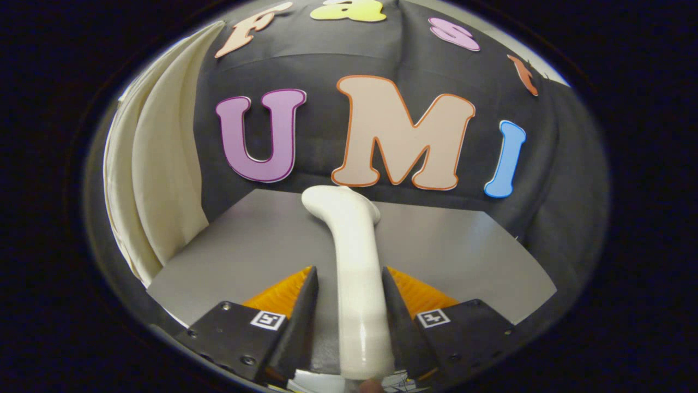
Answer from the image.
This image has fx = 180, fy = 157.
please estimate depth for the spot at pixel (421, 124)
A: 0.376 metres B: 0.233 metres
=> A
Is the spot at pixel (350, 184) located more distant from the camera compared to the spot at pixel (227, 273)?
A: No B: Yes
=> B
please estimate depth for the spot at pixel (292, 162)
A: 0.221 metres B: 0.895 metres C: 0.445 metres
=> C
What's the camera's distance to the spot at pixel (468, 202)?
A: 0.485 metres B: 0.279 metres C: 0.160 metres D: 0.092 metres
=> A
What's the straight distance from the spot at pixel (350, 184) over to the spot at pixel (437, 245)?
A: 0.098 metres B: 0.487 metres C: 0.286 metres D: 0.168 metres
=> C
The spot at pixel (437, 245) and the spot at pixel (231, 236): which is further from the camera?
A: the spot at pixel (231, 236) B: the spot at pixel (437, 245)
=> B
